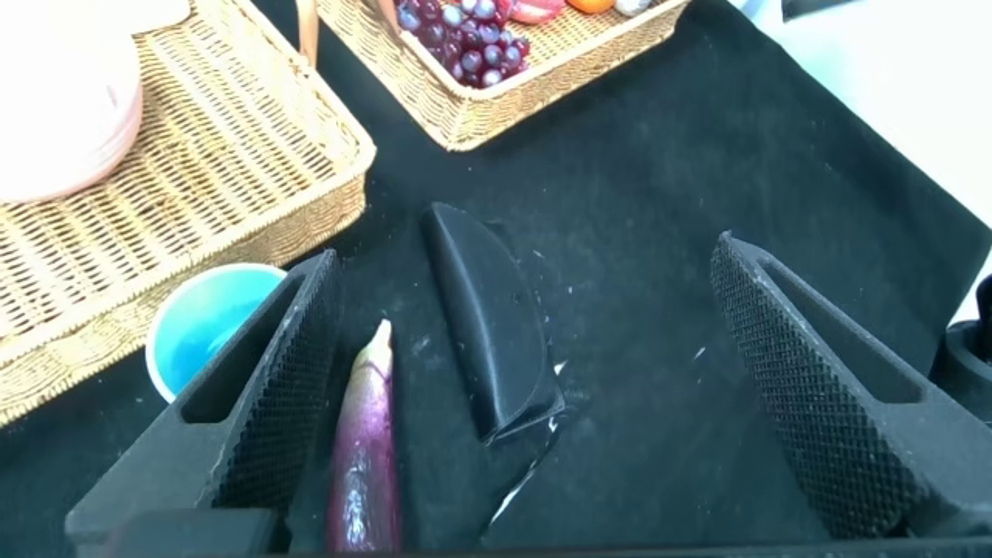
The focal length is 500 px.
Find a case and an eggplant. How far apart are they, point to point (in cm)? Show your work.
Case: pixel (489, 327), depth: about 34.5 cm
Eggplant: pixel (366, 450), depth: about 28.7 cm
Gap across the image: about 9.6 cm
Depth gap = 34.5 - 28.7 = 5.8 cm
Distance = sqrt(gap across the image^2 + depth gap^2) = sqrt(9.6^2 + 5.8^2) = 11.2 cm
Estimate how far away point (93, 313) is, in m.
0.251
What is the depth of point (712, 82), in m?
0.608
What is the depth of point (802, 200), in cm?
55.7
